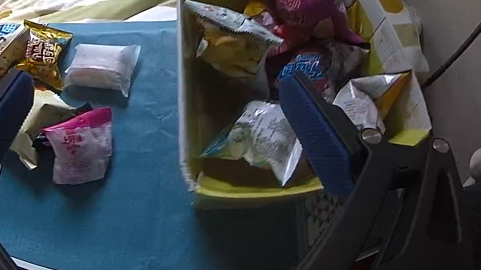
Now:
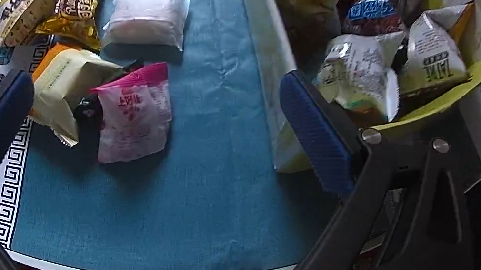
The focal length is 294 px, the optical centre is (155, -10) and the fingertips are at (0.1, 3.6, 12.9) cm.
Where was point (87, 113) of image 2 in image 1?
[45, 143]
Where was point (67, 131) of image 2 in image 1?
[28, 157]
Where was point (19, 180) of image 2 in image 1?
out of view
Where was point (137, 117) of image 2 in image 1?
[78, 152]
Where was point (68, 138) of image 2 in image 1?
[29, 162]
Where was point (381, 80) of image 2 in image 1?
[281, 147]
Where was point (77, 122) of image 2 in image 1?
[36, 150]
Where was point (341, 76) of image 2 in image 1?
[248, 137]
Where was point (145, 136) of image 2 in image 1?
[86, 167]
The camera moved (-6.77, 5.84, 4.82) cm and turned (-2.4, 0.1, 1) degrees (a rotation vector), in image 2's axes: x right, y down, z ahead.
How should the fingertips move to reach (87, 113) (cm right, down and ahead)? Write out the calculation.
In image 1: (45, 143)
Lens distortion: too large to triangulate
Estimated depth ≈ 28.4 cm
Right of the camera ≈ -7.2 cm
Down from the camera ≈ 13.0 cm
From the fingertips = (right, down, depth) − fingertips = (-7.2, 13.0, 28.4) − (0.1, 3.6, 12.9) = (-7.3, 9.4, 15.5) cm
Between the fingers? no
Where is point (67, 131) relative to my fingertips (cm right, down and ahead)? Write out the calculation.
In image 1: (28, 157)
Lens distortion: too large to triangulate
Estimated depth ≈ 25.8 cm
Right of the camera ≈ -8.8 cm
Down from the camera ≈ 14.1 cm
From the fingertips = (right, down, depth) − fingertips = (-8.8, 14.1, 25.8) − (0.1, 3.6, 12.9) = (-8.9, 10.5, 12.9) cm
Between the fingers? no
